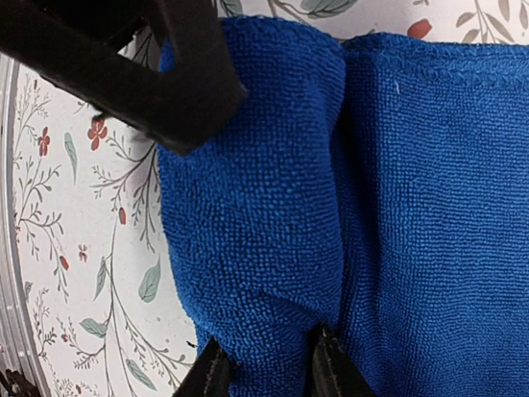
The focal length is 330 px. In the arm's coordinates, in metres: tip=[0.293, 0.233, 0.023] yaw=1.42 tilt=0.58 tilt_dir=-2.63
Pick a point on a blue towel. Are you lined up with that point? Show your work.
Blue towel: at (383, 195)
Going straight down, the gripper lands at: (272, 339)
Gap right in the image ≈ 0.032 m
Gap up in the image ≈ 0.045 m
Image right, in the arm's axes = (cos(yaw), sin(yaw)) = (cos(1.42), sin(1.42)) = (0.150, 0.989)
Image up, in the arm's axes = (-sin(yaw), cos(yaw)) = (-0.989, 0.150)
Move = gap right · image right + gap up · image up = 0.032 · (0.150, 0.989) + 0.045 · (-0.989, 0.150) = (-0.040, 0.038) m
New position = tip + move = (0.293, 0.233) + (-0.040, 0.038) = (0.253, 0.271) m
Length of the move = √((-0.040)² + 0.038²) = 0.055 m
Lined up (within 0.02 m)? 0.055 ≥ 0.02, so no
